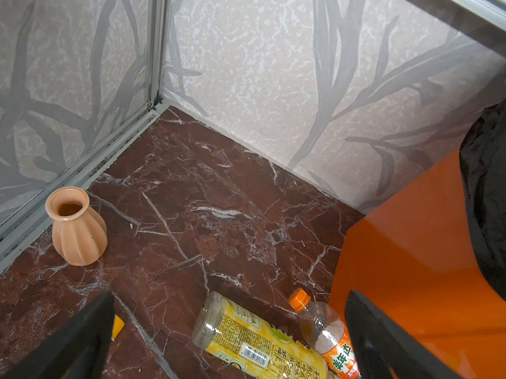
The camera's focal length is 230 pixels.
Query: Which half, bottom or top, does the terracotta vase occupy after the frame is given a three-quarter turn clockwise?
Result: bottom
Query: To crop the yellow-labelled bottle at pixel (x=233, y=334) out of the photo while keeping the terracotta vase, which edge should you trim from: bottom or top?
Result: bottom
Query: Tapping the yellow-labelled bottle at pixel (x=233, y=334) on its right side as the camera sees it: will that move the yellow-labelled bottle at pixel (x=233, y=334) away from the terracotta vase?
Result: no
